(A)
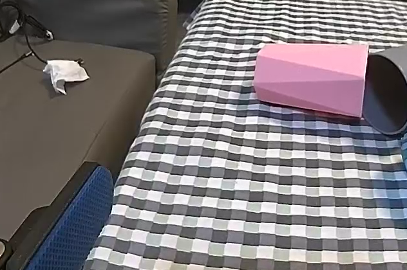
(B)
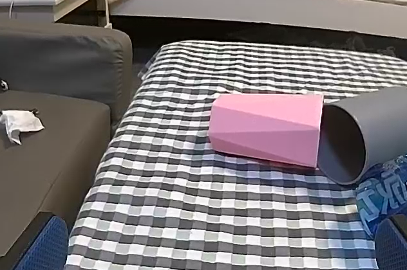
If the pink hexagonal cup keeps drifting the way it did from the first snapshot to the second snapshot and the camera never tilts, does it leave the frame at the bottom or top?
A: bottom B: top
A
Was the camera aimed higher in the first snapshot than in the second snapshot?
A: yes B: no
B
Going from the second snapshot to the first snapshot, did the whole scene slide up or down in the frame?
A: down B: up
B
